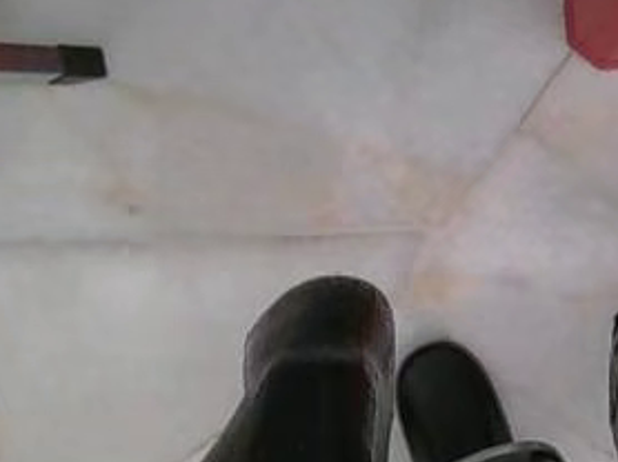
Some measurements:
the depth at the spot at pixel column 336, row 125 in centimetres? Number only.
65.3
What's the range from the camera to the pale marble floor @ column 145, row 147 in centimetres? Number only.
66.8
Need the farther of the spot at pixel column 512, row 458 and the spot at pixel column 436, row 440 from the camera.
spot at pixel column 436, row 440
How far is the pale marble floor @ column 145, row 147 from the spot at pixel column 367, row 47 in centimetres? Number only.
17.4
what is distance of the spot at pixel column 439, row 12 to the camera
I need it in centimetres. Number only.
64.4
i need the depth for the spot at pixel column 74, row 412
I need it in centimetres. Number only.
66.9
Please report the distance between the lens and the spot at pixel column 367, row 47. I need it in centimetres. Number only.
65.0
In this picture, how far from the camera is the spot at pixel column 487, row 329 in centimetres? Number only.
63.9
